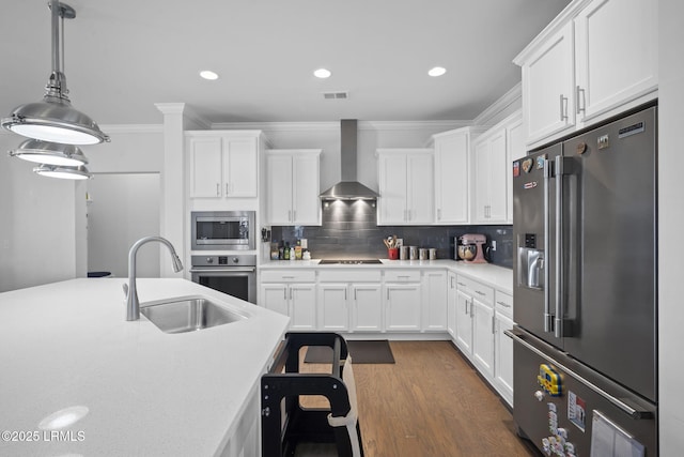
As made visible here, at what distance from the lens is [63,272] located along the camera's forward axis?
13.2 feet

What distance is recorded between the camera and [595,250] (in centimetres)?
137

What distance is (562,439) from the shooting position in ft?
5.07

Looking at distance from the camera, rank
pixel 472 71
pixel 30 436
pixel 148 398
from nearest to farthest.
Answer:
1. pixel 30 436
2. pixel 148 398
3. pixel 472 71

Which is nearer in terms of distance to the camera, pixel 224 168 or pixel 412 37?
pixel 412 37

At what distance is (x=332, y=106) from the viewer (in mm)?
3658

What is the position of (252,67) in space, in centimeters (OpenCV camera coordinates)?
(-78, -140, 277)

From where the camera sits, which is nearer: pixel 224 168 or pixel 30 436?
pixel 30 436

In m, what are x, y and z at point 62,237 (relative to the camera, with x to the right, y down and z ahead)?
(-3.48, 0.11, 3.96)

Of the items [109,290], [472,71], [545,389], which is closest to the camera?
[545,389]

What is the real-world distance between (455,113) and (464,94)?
1.96ft

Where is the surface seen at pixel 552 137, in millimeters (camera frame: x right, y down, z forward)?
(1145, -495, 1730)

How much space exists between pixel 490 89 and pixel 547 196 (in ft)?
6.93

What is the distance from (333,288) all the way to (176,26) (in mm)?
2723

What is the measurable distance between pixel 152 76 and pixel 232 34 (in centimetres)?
114

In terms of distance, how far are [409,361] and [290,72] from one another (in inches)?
118

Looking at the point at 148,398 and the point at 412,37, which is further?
the point at 412,37

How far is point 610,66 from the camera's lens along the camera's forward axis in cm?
135

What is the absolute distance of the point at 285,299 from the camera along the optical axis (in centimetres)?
362

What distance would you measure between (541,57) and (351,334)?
313 centimetres

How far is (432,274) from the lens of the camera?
3.61m

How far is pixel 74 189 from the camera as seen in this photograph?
402 cm

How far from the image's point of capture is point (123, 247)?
5.90 metres
